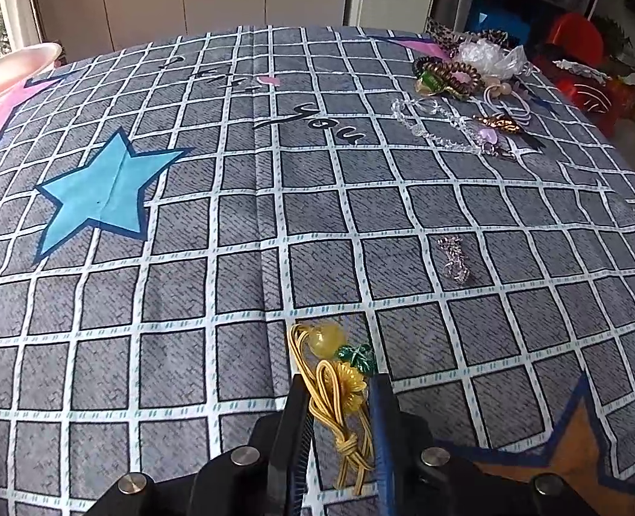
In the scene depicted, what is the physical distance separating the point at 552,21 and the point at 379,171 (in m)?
1.754

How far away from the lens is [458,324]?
0.582ft

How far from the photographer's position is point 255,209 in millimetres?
215

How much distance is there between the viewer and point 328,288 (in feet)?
0.614

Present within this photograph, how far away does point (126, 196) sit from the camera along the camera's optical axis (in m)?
0.223

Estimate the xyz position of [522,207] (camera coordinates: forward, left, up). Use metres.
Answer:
(0.235, -0.145, 0.039)

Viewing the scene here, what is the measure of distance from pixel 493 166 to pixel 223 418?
253 millimetres

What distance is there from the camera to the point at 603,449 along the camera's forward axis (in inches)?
5.24

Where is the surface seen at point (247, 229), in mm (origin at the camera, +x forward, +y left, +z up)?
(206, 39, 16)

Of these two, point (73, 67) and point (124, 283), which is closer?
point (124, 283)

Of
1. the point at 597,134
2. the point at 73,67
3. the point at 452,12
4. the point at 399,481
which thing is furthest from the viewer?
the point at 452,12

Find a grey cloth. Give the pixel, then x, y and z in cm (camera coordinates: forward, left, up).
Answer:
[194, 300], at (17.9, 6.2, -2.0)

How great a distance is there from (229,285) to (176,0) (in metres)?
1.313

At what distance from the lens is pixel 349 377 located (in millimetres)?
120

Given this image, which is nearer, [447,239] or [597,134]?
[447,239]

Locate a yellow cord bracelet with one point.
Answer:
[332,390]

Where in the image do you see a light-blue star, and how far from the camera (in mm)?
[103,191], 226 mm

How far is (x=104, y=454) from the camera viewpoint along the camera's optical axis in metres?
0.130

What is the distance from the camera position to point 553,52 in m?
1.175

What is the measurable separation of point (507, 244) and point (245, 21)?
1.313 meters
